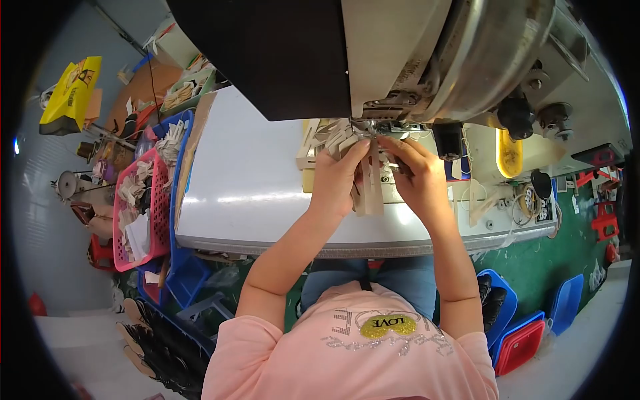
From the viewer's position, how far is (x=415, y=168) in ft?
0.702

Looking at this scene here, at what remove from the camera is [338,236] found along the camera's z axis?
410 millimetres

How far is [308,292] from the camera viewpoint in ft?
1.795

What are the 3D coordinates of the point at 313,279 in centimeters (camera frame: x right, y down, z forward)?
(-3.2, 22.5, 56.1)

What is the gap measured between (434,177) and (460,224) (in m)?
0.261

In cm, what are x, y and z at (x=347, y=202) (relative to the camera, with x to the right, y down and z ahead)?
(2.9, 0.2, 25.9)

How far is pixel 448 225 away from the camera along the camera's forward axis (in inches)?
9.15

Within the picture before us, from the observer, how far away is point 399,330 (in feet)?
0.733

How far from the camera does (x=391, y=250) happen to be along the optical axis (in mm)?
408

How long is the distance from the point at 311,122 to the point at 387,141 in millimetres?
266

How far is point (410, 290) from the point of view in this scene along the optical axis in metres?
0.464

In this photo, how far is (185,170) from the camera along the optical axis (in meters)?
0.515

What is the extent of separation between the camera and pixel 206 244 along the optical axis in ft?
1.561

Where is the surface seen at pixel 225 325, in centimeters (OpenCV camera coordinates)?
(-15.2, 19.1, 24.6)
